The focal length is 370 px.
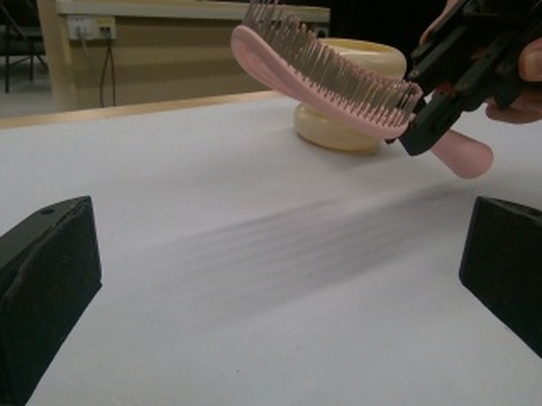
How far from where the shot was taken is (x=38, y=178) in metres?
0.278

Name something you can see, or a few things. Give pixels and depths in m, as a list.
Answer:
- pink brush (322, 71): 0.196 m

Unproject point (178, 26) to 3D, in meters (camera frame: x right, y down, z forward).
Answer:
(-0.392, -0.749, 1.524)

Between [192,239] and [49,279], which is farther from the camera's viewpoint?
[192,239]

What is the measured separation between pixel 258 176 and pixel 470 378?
20.9cm

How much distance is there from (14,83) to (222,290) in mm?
3392

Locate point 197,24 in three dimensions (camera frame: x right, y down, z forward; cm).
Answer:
(-32.1, -77.5, 157.0)

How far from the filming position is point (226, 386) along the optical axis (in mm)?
152

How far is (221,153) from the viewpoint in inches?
14.21

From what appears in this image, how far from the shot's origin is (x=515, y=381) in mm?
176

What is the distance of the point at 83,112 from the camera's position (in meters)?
0.472

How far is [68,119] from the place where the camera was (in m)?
0.448

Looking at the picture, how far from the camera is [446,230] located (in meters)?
0.284

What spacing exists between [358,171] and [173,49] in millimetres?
1449

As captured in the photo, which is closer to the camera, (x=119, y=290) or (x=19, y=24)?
(x=119, y=290)

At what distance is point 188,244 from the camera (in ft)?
0.759

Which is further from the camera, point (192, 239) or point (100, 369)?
point (192, 239)

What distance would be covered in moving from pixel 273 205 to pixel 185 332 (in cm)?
13.5
